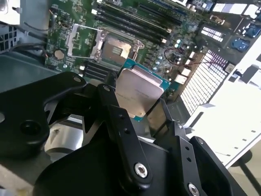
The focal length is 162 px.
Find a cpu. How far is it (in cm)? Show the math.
Pixel: (136, 92)
Edge pixels: (117, 79), (155, 102)
Size in pixels = √((155 - 117)² + (102 - 79)²) = 44 px
Physical size ≈ 4.1 cm
Depth = focal length × physical size / size in pixels = 162 × 4.1 / 44 = 15.1 cm
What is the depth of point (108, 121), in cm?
8.3
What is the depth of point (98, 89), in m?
0.107
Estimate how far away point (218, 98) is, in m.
0.235
